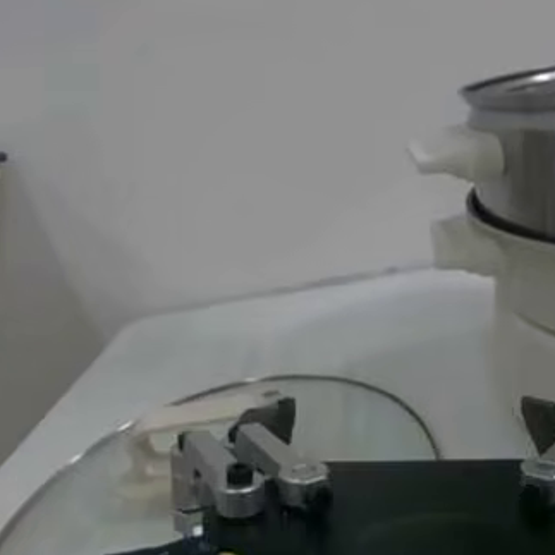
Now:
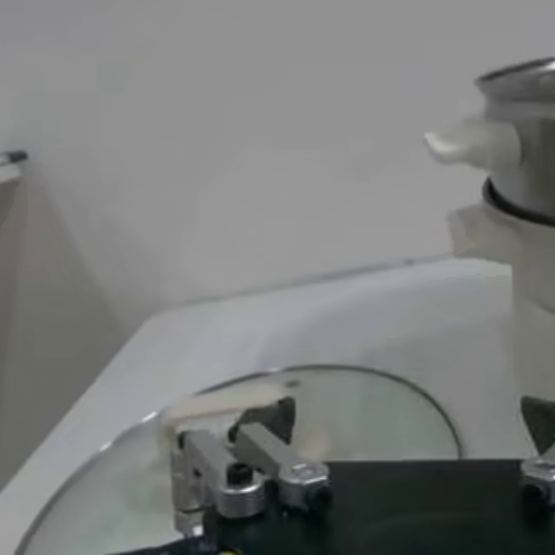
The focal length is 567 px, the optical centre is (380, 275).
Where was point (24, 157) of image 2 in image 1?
[3, 158]
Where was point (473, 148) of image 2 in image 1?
[454, 159]
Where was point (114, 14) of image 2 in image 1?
[98, 16]
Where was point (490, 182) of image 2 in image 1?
[474, 194]
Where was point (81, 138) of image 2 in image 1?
[62, 140]
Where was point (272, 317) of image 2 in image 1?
[253, 325]
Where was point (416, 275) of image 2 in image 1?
[400, 285]
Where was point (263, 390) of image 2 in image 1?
[240, 401]
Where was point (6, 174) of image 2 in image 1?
out of view
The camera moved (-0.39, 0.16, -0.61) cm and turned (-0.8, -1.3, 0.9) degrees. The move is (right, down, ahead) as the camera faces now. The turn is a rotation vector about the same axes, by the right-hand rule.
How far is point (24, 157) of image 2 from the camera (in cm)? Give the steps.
Same point in image 1: (3, 158)
Lens distortion: small
Without the rotation = (3, 158) rotated by (0.8, 1.3, -0.9) degrees = (18, 157)
Disparity in x = 18 - 24 = -6 px, too small to triangulate
Estimated depth ≈ 63.9 cm
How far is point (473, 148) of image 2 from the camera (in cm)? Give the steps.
Same point in image 1: (454, 159)
Lens distortion: small
Without the rotation = (454, 159) rotated by (0.8, 1.3, -0.9) degrees = (465, 149)
Disparity in x = 465 - 473 = -8 px, too small to triangulate
Estimated depth ≈ 31.0 cm
